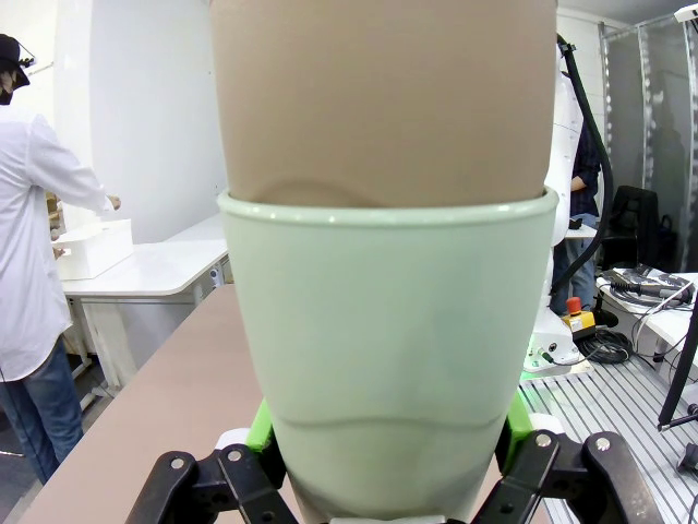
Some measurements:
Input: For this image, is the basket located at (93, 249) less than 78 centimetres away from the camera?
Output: No
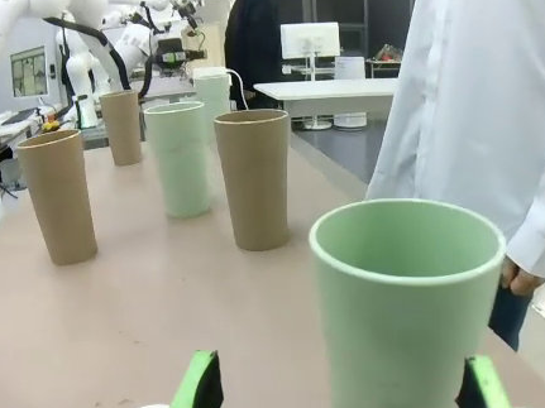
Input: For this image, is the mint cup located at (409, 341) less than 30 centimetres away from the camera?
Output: Yes
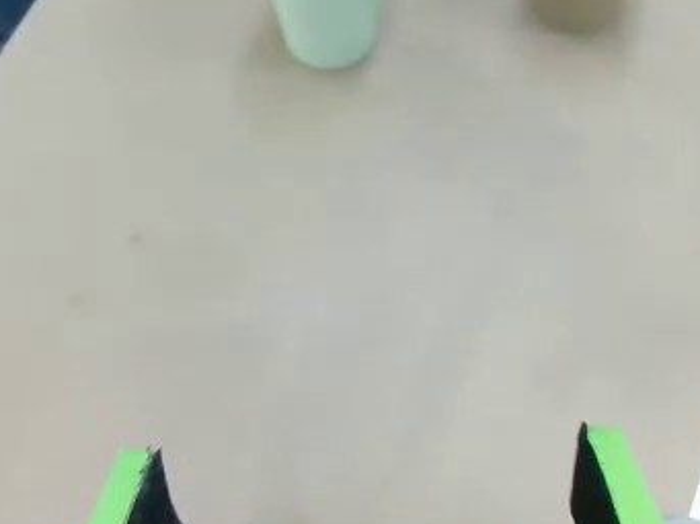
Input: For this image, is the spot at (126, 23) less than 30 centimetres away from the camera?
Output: No
